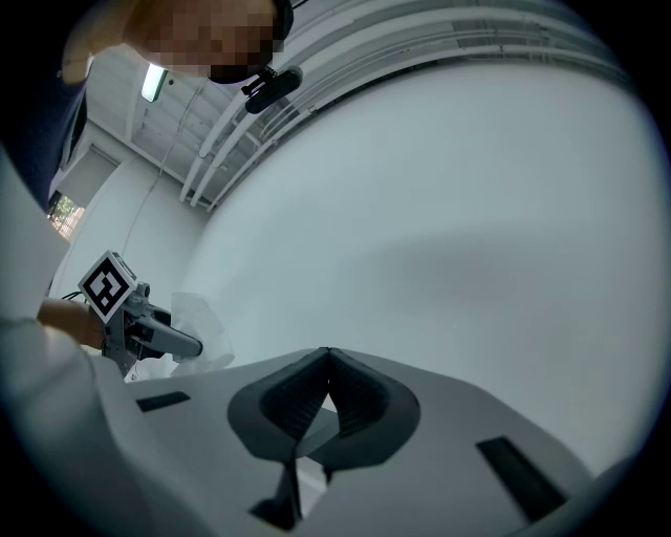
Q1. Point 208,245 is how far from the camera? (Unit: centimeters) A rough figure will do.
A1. Estimated at 108 cm.

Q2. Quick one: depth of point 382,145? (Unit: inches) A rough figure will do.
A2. 14 in.

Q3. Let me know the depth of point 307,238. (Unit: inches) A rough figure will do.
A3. The camera is 15 in from point 307,238.

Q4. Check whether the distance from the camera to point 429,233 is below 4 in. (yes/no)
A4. no

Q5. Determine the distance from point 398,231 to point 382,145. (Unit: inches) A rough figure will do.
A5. Roughly 12 in.

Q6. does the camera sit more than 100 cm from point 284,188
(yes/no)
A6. no

